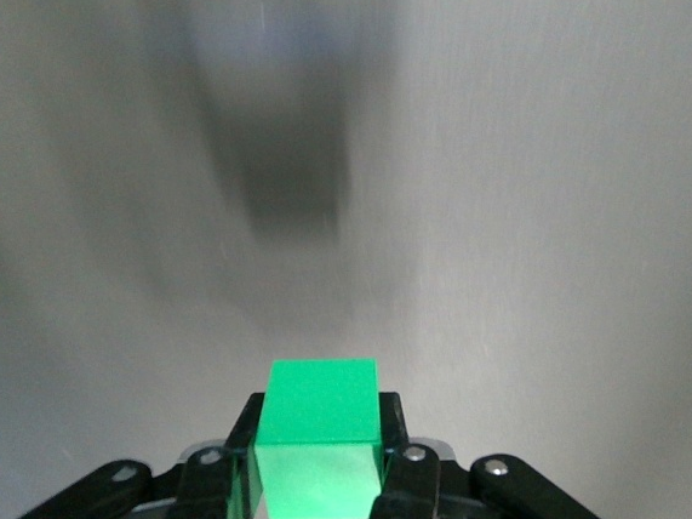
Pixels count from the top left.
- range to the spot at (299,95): 0.172 meters.
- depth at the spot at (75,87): 0.172 meters.
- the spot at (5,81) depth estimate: 0.172 meters.
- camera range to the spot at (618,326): 0.225 meters.
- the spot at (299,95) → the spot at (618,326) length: 0.184 meters.
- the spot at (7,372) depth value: 0.249 meters.
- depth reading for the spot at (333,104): 0.174 meters.
